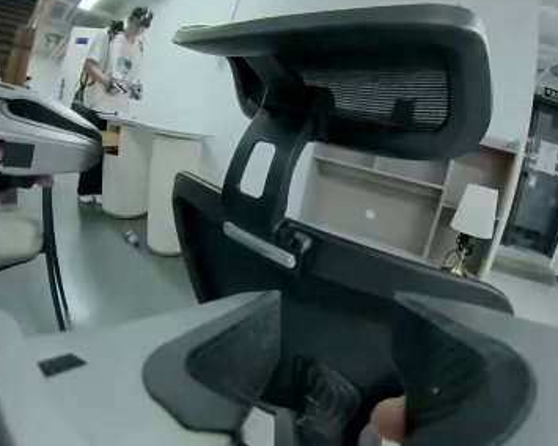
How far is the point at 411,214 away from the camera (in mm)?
967

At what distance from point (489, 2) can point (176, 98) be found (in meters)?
2.28

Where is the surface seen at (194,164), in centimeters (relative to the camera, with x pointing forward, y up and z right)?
(139.4, 33.6, -51.4)

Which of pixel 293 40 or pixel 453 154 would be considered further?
pixel 453 154

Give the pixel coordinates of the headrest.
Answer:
(360, 63)

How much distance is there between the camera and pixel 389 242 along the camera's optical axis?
106.3 centimetres

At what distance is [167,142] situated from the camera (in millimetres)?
1254

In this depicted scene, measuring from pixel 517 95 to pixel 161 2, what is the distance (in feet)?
11.10

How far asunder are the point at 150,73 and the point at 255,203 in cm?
275.9

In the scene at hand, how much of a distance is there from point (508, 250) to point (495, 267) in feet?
1.58

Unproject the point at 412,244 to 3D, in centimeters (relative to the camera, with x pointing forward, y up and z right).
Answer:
(98.6, -11.5, 60.5)

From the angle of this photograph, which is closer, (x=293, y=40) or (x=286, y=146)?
(x=293, y=40)

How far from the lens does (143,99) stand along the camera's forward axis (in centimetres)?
219.7

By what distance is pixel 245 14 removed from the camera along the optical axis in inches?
52.14

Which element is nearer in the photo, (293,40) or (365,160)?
(293,40)

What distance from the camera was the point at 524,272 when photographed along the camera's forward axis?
2278mm

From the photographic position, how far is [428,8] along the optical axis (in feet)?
0.24

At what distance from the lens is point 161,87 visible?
78.03 inches
